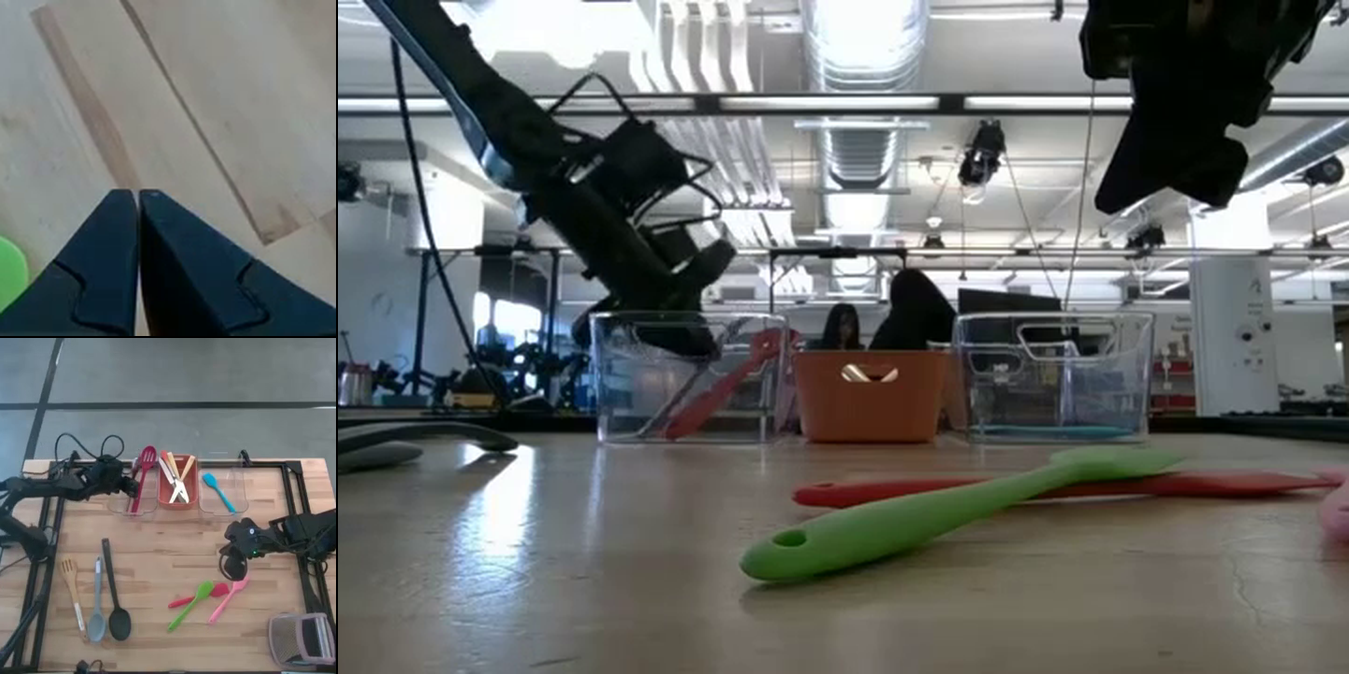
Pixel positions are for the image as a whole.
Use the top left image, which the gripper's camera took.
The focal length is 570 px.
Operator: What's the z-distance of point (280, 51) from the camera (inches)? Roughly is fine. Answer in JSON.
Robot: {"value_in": 10}
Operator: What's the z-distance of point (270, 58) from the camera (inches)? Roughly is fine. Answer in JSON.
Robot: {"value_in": 10}
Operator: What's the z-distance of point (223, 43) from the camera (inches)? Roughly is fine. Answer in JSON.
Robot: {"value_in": 11}
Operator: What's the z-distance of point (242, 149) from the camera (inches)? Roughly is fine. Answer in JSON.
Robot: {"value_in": 10}
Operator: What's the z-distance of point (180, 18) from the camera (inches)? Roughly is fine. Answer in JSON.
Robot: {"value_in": 11}
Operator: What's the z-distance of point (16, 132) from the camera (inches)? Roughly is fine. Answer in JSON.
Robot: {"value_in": 11}
